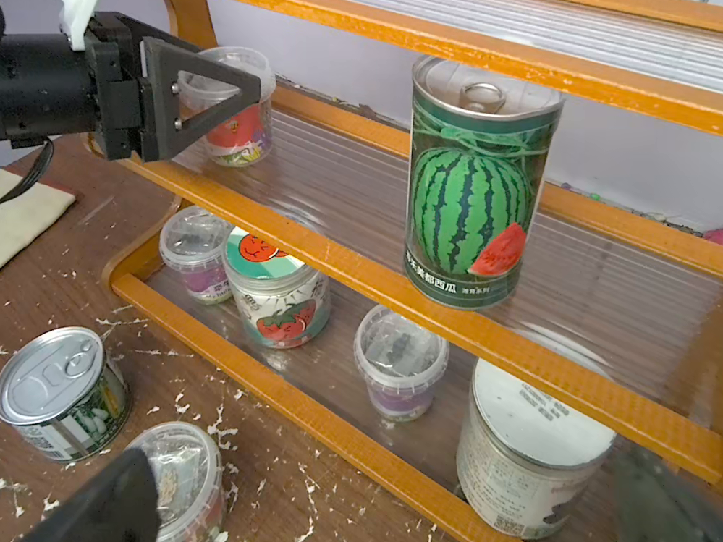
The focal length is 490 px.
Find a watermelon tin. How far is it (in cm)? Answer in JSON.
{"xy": [484, 117], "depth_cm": 21.0}
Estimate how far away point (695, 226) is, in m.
0.540
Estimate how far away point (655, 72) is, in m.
0.208
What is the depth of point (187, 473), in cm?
31.4
